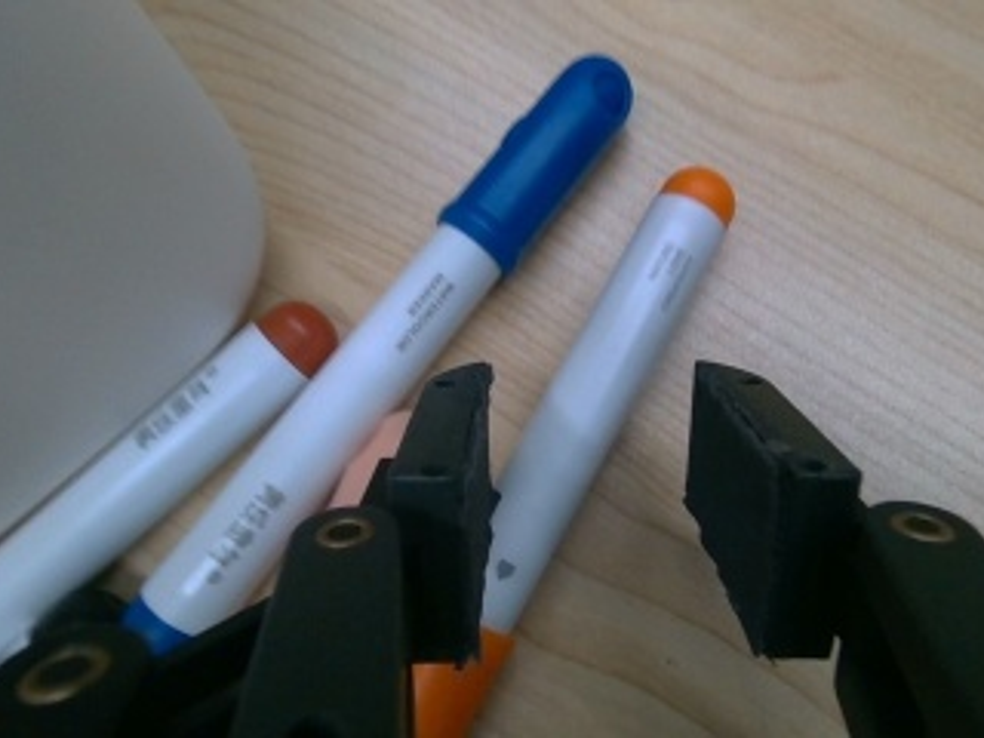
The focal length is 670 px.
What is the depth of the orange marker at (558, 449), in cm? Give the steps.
Real size ≈ 1.3 cm
Edge pixels: (527, 433), (598, 470)
Apparent size = √((598 − 527)² + (470 − 433)²) = 80 px
Distance from the camera = focal length × real size / apparent size = 670 × 1.3 / 80 = 10.9 cm
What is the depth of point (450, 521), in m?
0.069
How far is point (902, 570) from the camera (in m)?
0.062
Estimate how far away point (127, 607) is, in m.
0.113
